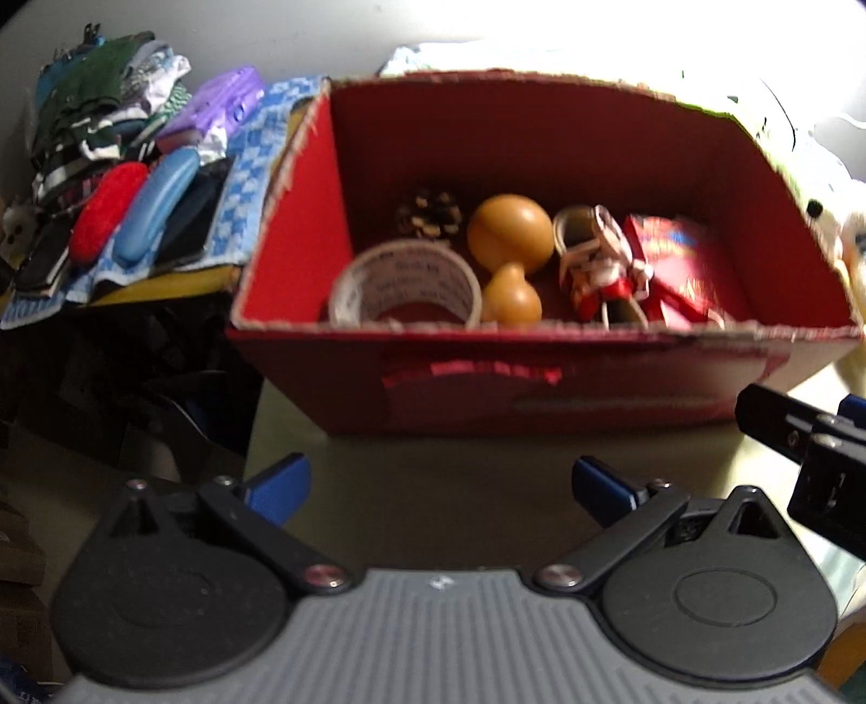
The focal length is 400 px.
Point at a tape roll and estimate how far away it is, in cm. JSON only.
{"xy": [398, 272], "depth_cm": 25.1}
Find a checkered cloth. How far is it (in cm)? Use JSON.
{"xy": [257, 145], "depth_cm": 41.2}
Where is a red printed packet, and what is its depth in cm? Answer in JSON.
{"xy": [696, 284], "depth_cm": 23.6}
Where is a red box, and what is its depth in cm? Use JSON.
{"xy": [566, 140], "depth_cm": 25.0}
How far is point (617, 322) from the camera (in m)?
0.229
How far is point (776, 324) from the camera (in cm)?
19.7
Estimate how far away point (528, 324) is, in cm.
24.0
